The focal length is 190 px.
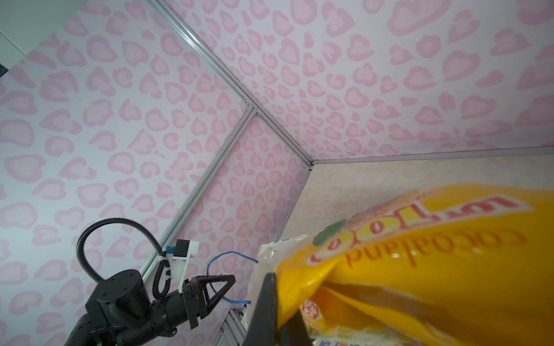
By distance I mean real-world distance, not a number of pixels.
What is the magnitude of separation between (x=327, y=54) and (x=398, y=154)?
400 millimetres

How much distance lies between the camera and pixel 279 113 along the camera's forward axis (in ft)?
2.765

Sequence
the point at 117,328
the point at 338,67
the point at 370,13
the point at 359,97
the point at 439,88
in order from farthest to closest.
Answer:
the point at 359,97
the point at 338,67
the point at 439,88
the point at 370,13
the point at 117,328

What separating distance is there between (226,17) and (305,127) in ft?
1.475

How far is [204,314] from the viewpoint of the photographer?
371 millimetres

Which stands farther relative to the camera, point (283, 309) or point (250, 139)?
point (250, 139)

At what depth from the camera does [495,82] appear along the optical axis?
384 millimetres

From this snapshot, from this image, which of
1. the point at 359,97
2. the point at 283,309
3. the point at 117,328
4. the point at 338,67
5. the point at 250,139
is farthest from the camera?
the point at 250,139

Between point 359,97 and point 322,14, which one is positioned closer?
point 322,14

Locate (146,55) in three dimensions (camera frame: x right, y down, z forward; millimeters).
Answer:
(-435, -373, 650)

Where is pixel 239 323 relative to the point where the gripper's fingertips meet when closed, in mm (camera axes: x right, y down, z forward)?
(-137, 490, 651)

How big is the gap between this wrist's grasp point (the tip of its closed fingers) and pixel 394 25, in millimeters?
513

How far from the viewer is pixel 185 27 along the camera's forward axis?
0.691 metres

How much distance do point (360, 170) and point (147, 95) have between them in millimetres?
799

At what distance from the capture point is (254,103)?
0.839 m

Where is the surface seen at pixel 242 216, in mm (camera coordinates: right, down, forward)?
(-144, 177, 854)

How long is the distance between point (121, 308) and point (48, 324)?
0.515 metres

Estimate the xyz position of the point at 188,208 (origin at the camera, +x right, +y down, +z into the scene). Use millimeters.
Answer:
(-312, 116, 697)

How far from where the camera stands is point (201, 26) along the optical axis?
0.668 metres

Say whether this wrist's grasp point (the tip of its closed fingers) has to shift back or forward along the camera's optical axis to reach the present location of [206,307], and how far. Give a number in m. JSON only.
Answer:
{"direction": "forward", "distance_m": 0.280}

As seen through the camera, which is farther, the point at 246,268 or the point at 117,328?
the point at 246,268

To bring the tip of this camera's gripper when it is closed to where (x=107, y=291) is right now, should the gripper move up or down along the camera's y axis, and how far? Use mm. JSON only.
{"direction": "down", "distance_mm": 120}

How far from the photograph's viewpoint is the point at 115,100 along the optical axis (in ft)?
2.004

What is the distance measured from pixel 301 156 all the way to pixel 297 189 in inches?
6.37

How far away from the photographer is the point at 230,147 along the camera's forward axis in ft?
2.565

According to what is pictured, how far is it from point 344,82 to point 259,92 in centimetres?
36.0

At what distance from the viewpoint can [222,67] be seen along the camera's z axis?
0.764m
